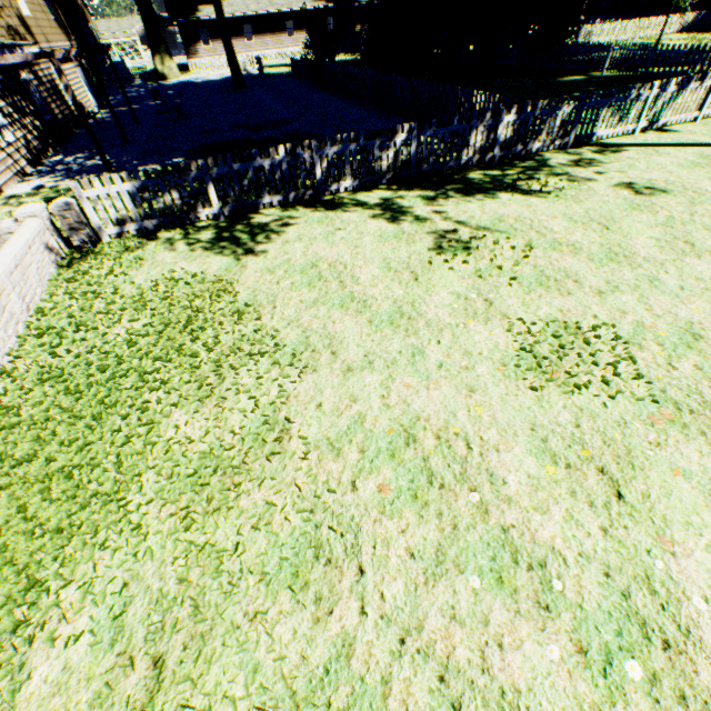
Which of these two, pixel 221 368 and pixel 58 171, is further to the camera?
pixel 58 171

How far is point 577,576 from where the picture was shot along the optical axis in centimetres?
277

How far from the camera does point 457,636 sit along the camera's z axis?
2557 mm

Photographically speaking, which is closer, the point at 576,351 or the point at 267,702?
the point at 267,702

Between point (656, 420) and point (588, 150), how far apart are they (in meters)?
9.91

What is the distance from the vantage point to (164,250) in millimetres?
7523

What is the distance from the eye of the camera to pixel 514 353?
455 centimetres

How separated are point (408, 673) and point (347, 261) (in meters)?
5.75

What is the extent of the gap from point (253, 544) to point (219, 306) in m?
3.93

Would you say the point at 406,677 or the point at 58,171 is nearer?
the point at 406,677

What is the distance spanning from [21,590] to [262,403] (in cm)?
253

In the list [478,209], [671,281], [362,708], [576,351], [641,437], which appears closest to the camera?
[362,708]

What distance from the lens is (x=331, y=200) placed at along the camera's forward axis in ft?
29.0

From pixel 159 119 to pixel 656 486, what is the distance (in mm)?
25485

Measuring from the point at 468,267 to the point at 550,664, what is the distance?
524 cm

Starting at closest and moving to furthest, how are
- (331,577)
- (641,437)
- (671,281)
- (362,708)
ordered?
(362,708)
(331,577)
(641,437)
(671,281)

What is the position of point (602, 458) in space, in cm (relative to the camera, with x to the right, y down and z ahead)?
(240, 100, 345)

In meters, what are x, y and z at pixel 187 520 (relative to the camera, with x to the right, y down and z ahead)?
(-1.54, 1.51, 3.26)

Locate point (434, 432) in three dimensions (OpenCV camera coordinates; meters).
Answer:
(0.85, 0.82, 3.80)

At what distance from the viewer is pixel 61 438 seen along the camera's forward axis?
404 centimetres

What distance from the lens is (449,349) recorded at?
4.70 meters

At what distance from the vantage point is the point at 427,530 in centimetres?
309

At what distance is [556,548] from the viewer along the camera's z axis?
9.57ft
